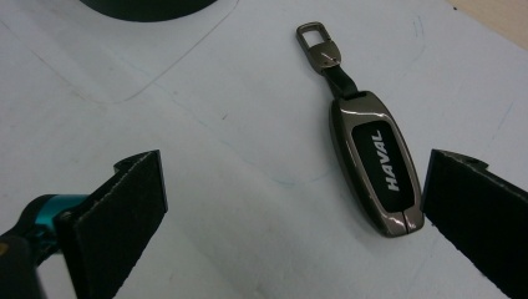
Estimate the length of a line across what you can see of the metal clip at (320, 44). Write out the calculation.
True size ≈ 2.0 cm
Opposite edges: (305, 52), (331, 39)
Size in pixels = √((331 - 305)² + (52 - 39)²) = 29 px
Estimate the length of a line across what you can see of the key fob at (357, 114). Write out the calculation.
True size ≈ 14.5 cm
Opposite edges: (324, 27), (403, 234)
Size in pixels = √((403 - 324)² + (234 - 27)²) = 222 px
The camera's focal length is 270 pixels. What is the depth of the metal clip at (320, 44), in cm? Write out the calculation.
Depth = focal length × true size / size in pixels = 270 × 2.0 / 29 = 18.6 cm
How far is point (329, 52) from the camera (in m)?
0.18
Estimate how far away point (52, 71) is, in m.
0.18
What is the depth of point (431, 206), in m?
0.09
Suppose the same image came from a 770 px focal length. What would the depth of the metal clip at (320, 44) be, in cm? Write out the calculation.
Depth = focal length × true size / size in pixels = 770 × 2.0 / 29 = 53.1 cm
